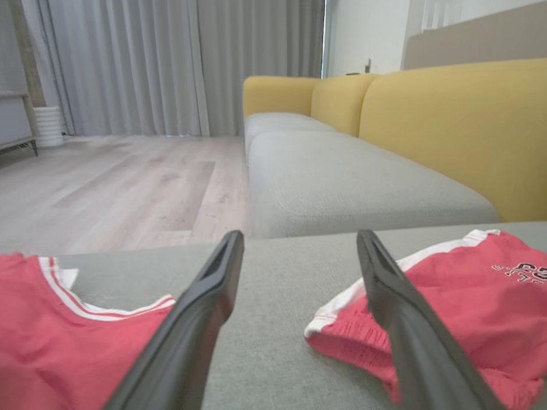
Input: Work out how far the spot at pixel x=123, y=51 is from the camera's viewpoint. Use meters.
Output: 3.182 meters
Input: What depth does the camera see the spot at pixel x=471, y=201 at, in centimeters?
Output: 64.2 centimeters
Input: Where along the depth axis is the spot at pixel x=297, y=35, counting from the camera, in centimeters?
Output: 329.9 centimeters
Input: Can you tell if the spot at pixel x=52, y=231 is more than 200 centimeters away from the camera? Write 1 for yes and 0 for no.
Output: 0
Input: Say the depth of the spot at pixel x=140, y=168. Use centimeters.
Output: 214.3 centimeters
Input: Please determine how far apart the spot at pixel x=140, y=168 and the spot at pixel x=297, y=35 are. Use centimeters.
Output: 238.1 centimeters
